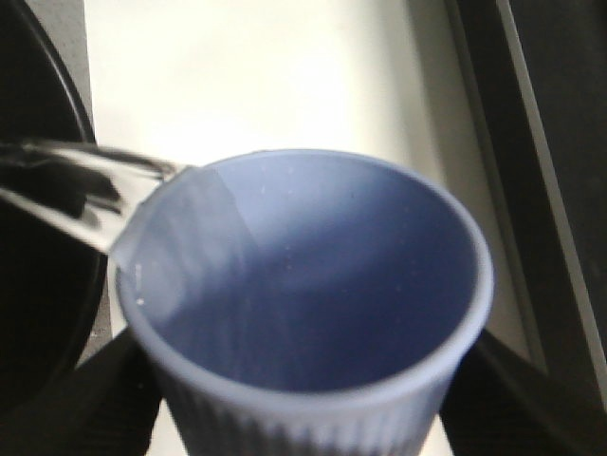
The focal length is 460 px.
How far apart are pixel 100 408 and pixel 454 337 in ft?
0.207

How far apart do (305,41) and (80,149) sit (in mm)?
218

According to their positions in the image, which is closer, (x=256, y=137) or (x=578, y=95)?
(x=578, y=95)

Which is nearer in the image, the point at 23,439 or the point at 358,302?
the point at 23,439

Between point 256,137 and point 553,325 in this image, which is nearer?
point 553,325

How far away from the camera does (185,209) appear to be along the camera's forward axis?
4.58 inches

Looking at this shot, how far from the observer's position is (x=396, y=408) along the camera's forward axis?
0.248ft

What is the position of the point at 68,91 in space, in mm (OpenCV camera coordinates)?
(-102, -54, 202)

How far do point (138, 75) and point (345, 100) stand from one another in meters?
0.185

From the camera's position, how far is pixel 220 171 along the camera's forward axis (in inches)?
4.89

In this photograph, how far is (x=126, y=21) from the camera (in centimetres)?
41.4

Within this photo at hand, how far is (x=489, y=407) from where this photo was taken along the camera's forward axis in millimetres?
71

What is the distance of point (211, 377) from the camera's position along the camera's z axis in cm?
7.4

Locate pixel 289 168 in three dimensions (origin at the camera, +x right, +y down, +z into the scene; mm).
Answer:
(-5, -14, 130)

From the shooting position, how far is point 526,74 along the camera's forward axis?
0.843 ft

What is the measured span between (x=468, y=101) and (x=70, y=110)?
24.5 centimetres

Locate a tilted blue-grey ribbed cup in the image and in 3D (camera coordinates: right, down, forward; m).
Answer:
(313, 275), at (0.002, 0.018, 0.146)

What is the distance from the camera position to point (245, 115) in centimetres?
37.2
